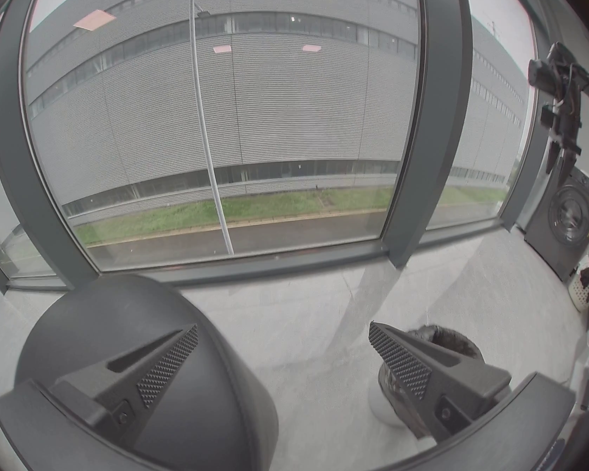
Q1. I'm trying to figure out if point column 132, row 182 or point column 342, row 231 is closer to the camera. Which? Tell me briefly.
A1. Should be point column 132, row 182.

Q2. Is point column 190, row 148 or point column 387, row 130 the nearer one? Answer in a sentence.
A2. Point column 190, row 148 sits closer.

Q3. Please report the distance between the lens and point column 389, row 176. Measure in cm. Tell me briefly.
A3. Roughly 67.1 centimetres.

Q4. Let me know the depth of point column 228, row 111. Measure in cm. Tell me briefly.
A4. Depth: 42.1 centimetres.

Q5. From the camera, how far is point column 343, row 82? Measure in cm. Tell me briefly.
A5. Around 43.2 centimetres.

